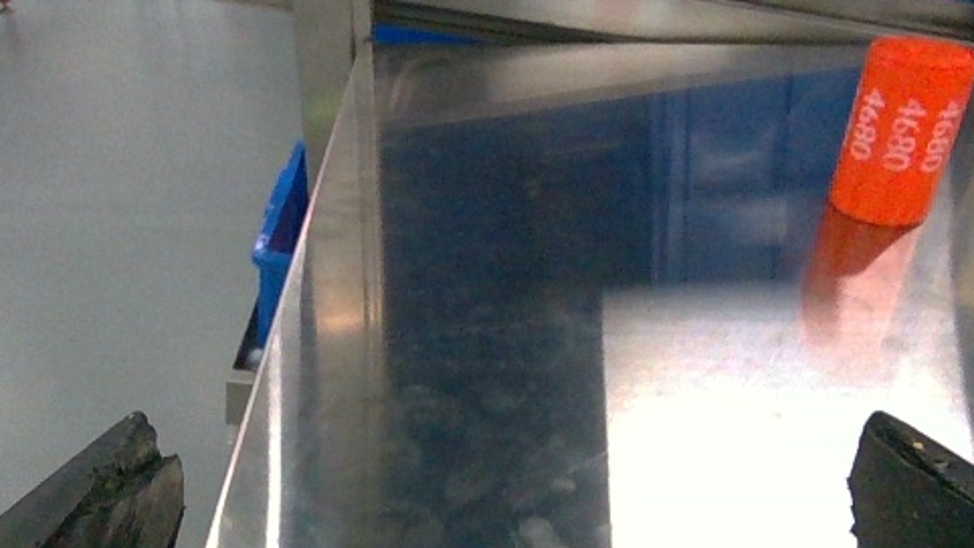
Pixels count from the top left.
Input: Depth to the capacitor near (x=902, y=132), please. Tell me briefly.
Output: The z-distance from the camera to the capacitor near (x=902, y=132) is 38.5 cm.
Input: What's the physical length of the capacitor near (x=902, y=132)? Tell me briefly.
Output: The estimated length of the capacitor near (x=902, y=132) is 9.4 cm.
